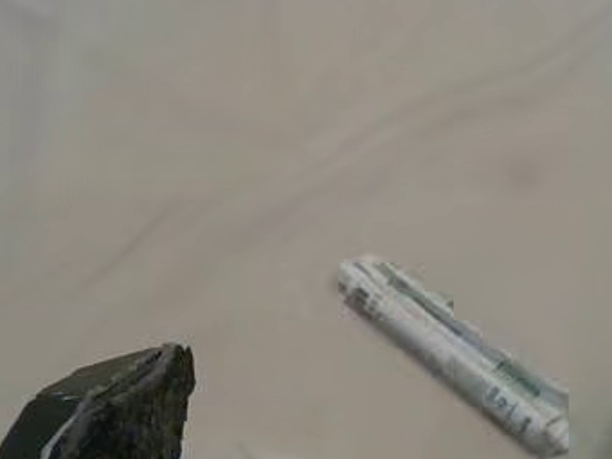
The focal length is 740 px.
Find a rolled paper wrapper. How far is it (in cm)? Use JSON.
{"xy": [452, 353], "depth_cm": 37.9}
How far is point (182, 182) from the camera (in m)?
0.48
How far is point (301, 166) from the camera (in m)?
0.47
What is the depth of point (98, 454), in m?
0.07
